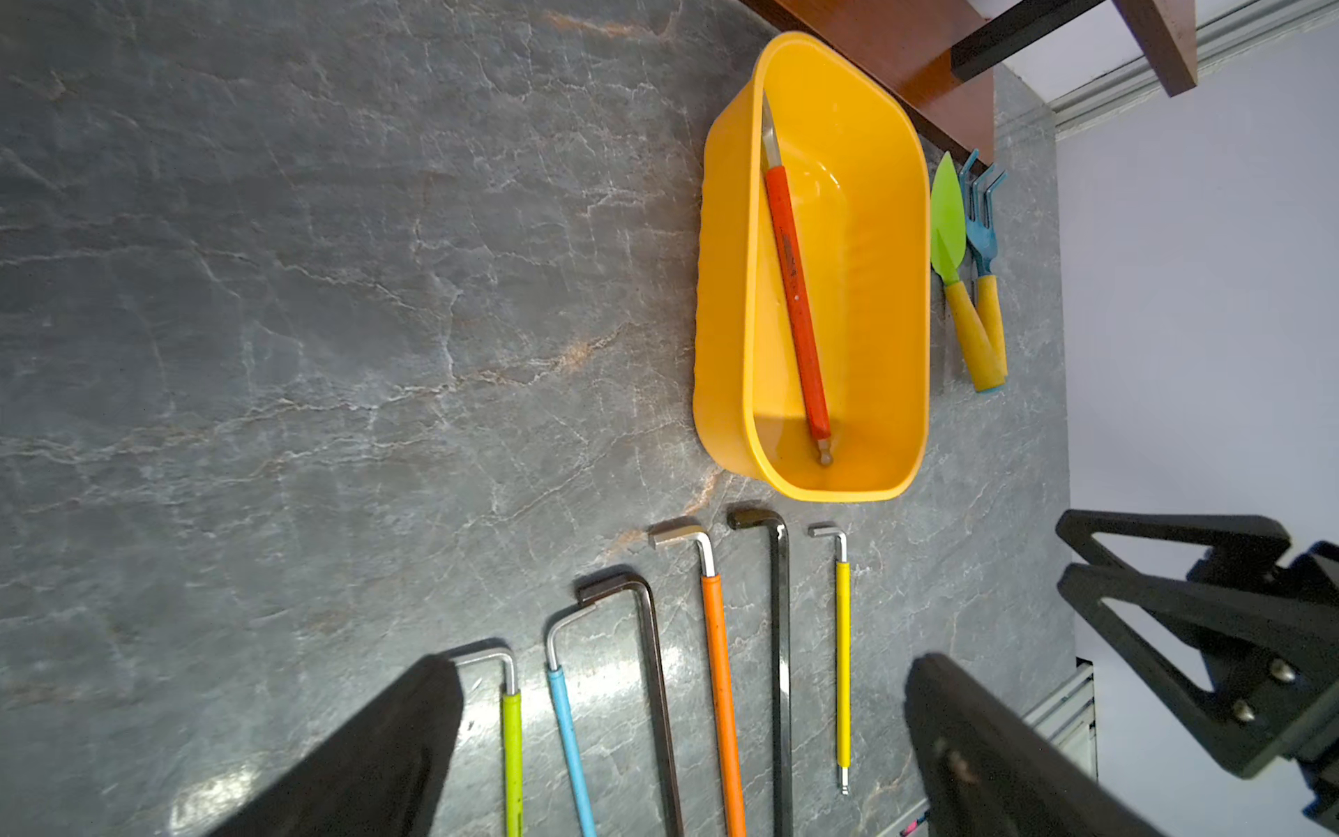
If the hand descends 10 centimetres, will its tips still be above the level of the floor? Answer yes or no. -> yes
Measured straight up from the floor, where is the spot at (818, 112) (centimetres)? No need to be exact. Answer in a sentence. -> It's 4 centimetres up.
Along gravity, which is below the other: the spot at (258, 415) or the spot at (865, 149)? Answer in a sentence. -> The spot at (258, 415) is lower.
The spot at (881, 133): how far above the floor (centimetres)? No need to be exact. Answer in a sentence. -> It's 5 centimetres up.
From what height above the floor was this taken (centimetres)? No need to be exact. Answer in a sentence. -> The camera is at 24 centimetres.
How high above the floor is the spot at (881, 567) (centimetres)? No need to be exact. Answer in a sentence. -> Its height is 0 centimetres.
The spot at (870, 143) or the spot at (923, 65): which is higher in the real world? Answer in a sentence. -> The spot at (870, 143) is higher.
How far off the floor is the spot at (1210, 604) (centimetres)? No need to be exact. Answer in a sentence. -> Its height is 20 centimetres.
